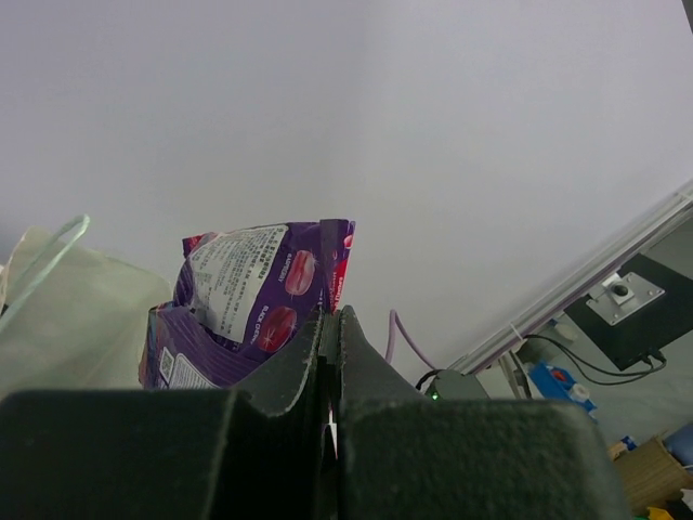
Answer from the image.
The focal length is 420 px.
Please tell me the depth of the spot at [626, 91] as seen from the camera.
Close to 682 millimeters.
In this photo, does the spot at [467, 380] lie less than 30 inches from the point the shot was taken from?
Yes.
